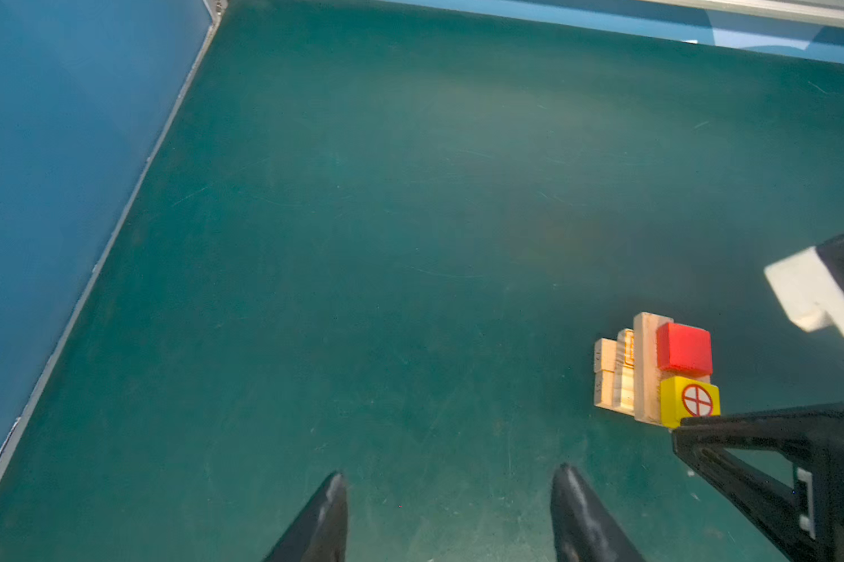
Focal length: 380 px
With respect to the yellow cube at 687,396, the fingertips show up on the left side of the frame.
The correct sideways move for the gripper to line up with the red cube at 683,344 is to the right.
